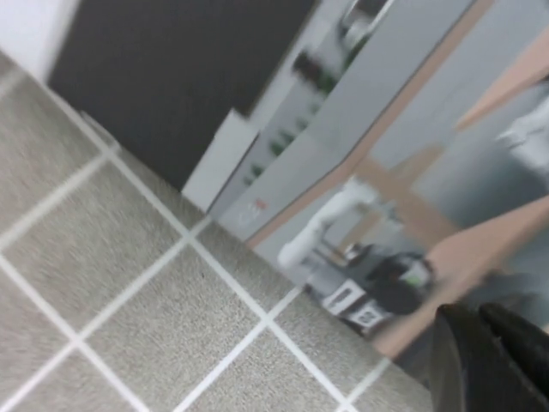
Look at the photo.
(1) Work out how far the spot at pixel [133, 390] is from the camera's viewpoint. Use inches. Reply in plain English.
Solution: The distance between the lens and the spot at pixel [133, 390] is 6.6 inches.
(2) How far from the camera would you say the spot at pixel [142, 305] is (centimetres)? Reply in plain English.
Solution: The z-distance from the camera to the spot at pixel [142, 305] is 17.1 centimetres.
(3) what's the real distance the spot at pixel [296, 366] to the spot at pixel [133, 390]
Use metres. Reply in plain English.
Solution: distance from the spot at pixel [296, 366] to the spot at pixel [133, 390] is roughly 0.054 metres
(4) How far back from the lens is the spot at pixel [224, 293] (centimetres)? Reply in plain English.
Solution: The estimated depth of the spot at pixel [224, 293] from the camera is 17.6 centimetres.
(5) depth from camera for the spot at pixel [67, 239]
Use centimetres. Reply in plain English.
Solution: From where the picture was taken, the spot at pixel [67, 239] is about 17.0 centimetres away.
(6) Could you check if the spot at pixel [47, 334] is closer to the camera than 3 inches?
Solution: No.
